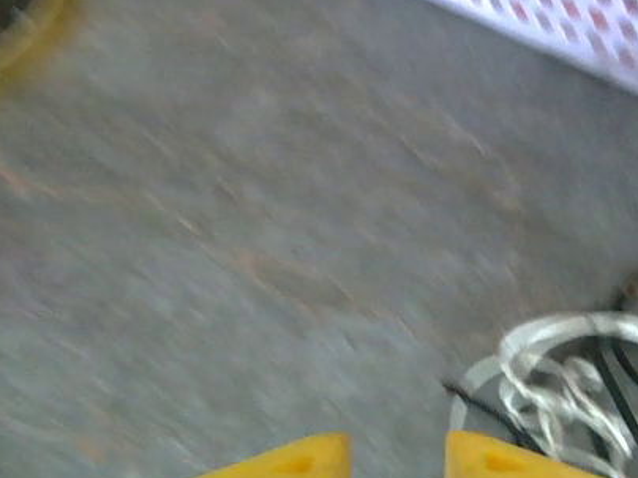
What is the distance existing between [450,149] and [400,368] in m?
0.112

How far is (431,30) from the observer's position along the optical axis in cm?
34.2

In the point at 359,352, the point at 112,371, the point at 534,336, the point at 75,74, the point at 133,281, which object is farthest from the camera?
the point at 75,74

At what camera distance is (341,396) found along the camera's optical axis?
0.824 feet

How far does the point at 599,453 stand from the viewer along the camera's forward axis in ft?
0.694

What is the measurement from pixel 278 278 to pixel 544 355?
0.400 feet

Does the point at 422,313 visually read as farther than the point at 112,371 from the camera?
No

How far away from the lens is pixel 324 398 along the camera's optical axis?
9.96 inches

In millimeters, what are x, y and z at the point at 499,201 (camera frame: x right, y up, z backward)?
(83, 17, -275)

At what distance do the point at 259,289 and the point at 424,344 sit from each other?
81 mm

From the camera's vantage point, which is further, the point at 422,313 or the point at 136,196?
the point at 136,196

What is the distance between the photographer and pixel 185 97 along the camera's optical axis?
368 millimetres

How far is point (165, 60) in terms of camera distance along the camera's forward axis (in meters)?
0.390

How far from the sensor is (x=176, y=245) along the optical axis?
0.314 m

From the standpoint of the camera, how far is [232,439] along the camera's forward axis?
0.256 metres

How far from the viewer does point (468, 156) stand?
0.292 meters

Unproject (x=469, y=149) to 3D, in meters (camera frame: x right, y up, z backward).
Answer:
(0.074, 0.044, -0.294)

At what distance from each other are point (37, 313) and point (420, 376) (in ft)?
0.626

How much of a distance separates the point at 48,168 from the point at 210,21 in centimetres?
13.2

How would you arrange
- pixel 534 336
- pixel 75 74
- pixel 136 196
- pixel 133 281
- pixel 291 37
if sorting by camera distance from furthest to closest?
pixel 75 74 → pixel 291 37 → pixel 136 196 → pixel 133 281 → pixel 534 336

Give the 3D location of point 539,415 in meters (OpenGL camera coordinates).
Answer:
(0.083, -0.067, -0.225)

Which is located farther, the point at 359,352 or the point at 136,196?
the point at 136,196

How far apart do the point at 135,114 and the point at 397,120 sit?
15.6 centimetres
